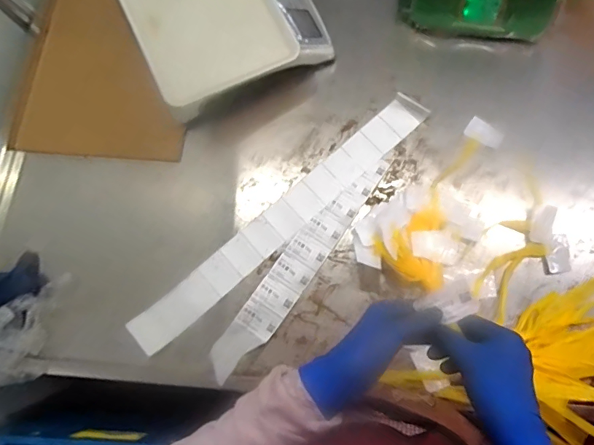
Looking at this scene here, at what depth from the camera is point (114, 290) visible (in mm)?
728

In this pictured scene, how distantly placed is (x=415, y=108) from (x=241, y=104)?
0.961 ft

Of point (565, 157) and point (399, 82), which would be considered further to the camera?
point (399, 82)

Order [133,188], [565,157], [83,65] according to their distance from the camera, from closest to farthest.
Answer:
[565,157] < [133,188] < [83,65]

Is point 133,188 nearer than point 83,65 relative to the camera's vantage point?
Yes

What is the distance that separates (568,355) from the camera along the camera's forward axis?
57.1 cm

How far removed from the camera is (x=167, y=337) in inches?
27.40

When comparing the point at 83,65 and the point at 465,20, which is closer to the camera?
the point at 465,20

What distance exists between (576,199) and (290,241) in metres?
0.45

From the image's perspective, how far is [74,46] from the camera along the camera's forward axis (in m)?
0.91

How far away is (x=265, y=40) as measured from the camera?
0.70m

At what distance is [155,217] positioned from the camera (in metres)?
0.77

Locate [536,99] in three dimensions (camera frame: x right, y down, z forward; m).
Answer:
(0.395, -0.204, 0.681)

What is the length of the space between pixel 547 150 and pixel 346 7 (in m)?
0.43

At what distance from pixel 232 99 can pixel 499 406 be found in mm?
617

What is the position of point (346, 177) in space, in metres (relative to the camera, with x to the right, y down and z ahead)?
(0.082, -0.073, 0.716)

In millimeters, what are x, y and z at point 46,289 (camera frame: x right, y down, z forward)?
(-352, 95, 732)

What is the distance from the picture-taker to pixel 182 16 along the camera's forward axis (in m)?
0.74

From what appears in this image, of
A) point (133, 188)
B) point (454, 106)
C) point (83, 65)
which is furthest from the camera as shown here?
point (83, 65)

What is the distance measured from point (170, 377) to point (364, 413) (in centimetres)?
31.8

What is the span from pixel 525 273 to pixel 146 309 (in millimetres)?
562

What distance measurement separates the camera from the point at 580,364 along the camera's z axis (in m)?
0.56

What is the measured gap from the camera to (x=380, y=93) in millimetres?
738
